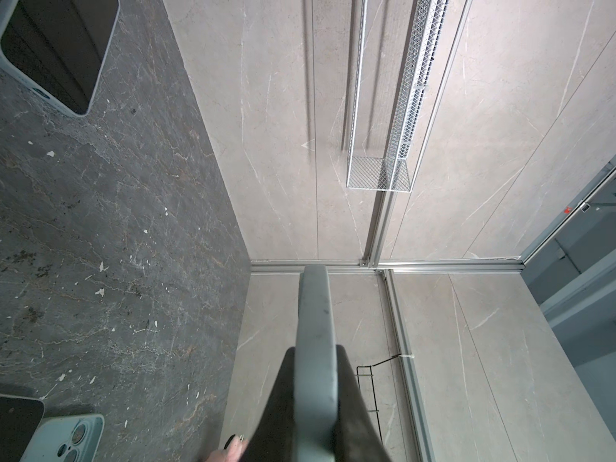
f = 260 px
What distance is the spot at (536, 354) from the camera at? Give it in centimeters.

73.2 cm

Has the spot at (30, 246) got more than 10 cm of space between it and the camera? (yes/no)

yes

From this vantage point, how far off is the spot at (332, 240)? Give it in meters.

0.834 m

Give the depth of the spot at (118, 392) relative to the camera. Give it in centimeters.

31.0 cm

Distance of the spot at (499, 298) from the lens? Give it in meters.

0.838 m

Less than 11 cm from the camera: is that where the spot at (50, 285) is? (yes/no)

no

